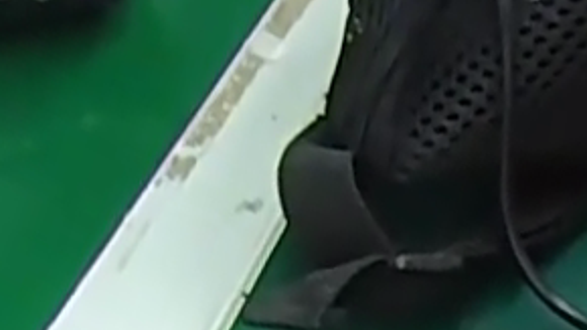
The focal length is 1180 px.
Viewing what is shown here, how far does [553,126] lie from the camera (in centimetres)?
26.0

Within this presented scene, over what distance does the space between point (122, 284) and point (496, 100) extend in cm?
9.9

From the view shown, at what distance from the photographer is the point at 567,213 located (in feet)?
0.879

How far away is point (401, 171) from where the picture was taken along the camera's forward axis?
26.0 centimetres

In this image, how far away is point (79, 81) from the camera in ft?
1.271

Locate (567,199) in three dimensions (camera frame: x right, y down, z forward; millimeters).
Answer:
(63, 8, 269)

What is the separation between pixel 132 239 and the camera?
296mm

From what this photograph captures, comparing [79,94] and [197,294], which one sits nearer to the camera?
[197,294]

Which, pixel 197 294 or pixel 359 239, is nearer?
pixel 359 239

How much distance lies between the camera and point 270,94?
1.097ft

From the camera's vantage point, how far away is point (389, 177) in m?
0.261

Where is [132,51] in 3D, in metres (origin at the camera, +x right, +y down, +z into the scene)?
(-0.052, -0.037, 0.391)

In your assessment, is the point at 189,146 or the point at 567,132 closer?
the point at 567,132

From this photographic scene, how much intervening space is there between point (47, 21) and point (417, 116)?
0.156 meters

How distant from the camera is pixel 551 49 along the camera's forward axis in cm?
25.2

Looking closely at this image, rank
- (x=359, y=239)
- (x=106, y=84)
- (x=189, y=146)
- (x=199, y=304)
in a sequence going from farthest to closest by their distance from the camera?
(x=106, y=84)
(x=189, y=146)
(x=199, y=304)
(x=359, y=239)

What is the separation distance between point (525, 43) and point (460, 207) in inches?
1.53

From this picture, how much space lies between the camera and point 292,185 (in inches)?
10.44

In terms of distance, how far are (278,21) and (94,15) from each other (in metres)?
0.058

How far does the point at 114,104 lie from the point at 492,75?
0.175 m

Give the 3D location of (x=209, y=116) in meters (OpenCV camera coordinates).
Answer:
(-0.023, -0.014, 0.330)

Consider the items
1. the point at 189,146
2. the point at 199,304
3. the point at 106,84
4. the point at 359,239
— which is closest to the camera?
the point at 359,239
